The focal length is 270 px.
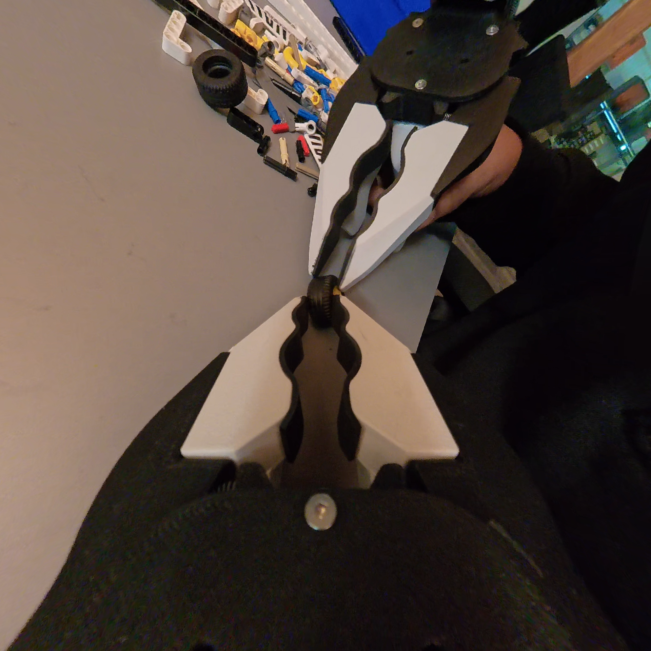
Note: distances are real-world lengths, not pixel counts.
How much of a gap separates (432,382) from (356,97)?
168mm

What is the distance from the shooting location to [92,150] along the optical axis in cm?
12.7

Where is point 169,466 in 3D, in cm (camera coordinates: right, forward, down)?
(-3.5, 6.1, 3.1)

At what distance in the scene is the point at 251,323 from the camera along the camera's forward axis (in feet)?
0.478

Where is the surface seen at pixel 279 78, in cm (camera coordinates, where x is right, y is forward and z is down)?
(-3.6, 21.6, -19.5)

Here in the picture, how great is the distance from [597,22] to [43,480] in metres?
5.423

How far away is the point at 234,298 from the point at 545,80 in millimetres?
2576

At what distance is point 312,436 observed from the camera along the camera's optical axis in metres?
0.146

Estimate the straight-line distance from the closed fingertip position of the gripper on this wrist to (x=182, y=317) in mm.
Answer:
72

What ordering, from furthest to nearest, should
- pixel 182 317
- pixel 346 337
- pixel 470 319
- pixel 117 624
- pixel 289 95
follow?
pixel 470 319 → pixel 289 95 → pixel 182 317 → pixel 346 337 → pixel 117 624

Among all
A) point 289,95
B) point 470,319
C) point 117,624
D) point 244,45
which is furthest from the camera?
point 470,319

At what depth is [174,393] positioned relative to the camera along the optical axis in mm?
117

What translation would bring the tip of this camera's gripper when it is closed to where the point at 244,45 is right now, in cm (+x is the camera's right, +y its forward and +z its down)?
(-5.4, 2.9, -17.2)

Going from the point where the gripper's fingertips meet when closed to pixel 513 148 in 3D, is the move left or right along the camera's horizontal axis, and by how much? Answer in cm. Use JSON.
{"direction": "right", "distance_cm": 13.5}

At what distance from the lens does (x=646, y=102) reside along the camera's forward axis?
11.949 ft

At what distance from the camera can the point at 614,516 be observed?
125mm

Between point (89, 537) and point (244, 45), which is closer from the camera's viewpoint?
point (89, 537)

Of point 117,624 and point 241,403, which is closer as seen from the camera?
point 117,624

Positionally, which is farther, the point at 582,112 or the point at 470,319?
the point at 582,112

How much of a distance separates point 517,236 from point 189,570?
1.082 ft

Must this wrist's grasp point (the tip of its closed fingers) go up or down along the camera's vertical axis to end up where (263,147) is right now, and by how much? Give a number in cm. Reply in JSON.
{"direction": "up", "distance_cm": 10.4}

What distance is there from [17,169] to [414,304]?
0.783ft

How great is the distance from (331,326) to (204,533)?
121 mm

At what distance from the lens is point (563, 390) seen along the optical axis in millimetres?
165

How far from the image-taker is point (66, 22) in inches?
5.41

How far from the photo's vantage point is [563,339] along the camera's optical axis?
18.1cm

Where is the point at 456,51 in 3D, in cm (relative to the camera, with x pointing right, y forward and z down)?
(6.8, 14.3, -14.4)
